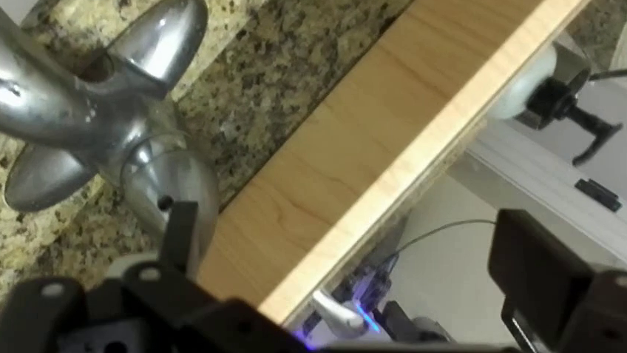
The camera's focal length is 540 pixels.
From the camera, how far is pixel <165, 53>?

About 0.283 m

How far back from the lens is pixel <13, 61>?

About 0.168 m

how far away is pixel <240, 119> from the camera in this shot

About 0.316 m

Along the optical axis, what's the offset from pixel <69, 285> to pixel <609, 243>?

About 1.607 m

